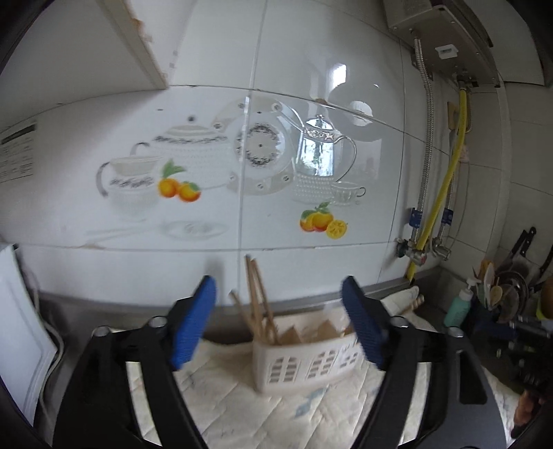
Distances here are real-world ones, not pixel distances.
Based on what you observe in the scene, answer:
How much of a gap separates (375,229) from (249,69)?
38.3cm

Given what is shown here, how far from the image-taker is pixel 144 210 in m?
0.271

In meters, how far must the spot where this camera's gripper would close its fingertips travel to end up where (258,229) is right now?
0.211

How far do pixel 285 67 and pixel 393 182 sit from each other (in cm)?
31.1

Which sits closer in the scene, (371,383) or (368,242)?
(371,383)

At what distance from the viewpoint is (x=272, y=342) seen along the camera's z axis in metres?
0.291

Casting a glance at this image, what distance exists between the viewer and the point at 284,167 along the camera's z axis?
0.322 meters

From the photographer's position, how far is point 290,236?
1.176ft

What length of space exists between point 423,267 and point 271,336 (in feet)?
1.651

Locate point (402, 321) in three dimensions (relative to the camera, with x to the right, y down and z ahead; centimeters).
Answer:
(5.5, 4.3, 7.6)

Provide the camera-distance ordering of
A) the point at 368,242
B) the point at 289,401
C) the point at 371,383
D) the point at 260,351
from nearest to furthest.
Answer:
the point at 260,351 < the point at 289,401 < the point at 371,383 < the point at 368,242

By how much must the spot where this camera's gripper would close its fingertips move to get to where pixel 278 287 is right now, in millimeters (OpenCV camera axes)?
(-2, 82, 251)

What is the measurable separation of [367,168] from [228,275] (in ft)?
1.040

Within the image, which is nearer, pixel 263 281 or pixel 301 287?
pixel 263 281

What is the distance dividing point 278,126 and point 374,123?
196 mm

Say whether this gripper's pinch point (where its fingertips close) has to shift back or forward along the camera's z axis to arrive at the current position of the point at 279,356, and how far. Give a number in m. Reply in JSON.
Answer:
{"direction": "forward", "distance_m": 0.115}

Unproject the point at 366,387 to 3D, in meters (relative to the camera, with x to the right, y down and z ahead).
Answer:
(0.163, 0.308, 0.287)

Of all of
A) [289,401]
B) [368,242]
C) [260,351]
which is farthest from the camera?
[368,242]

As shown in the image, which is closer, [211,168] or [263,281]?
[211,168]

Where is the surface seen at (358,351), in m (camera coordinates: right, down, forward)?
(0.137, 0.221, 0.302)

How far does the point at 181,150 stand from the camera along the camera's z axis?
0.267 metres

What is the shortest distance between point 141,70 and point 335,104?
29.9cm

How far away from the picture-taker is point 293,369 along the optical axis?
0.261 metres

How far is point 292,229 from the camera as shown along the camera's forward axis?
356 millimetres

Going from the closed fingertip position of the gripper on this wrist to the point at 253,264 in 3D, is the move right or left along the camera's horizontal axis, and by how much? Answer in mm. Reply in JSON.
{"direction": "left", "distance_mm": 34}

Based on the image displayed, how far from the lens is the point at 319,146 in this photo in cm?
32.9

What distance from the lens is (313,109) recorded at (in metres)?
0.308
